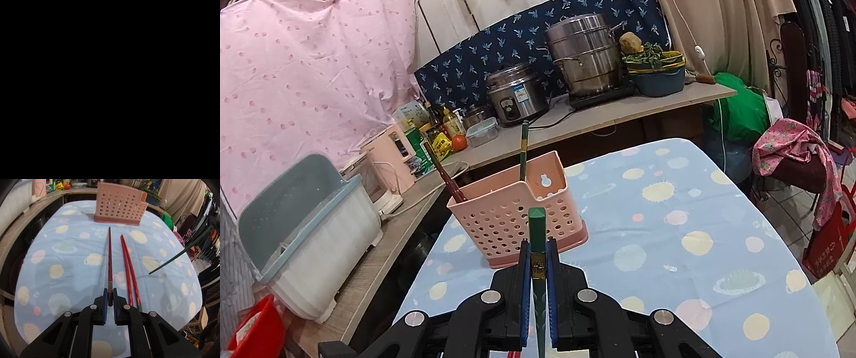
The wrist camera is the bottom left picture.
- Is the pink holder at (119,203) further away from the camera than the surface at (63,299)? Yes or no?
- Yes.
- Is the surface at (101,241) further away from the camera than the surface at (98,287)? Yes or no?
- Yes.
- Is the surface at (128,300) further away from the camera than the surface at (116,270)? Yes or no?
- No.
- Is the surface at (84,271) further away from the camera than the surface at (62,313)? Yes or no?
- Yes.
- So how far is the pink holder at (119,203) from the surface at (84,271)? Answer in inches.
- About 9.2 in.
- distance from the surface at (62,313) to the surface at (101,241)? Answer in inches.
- About 7.5 in.
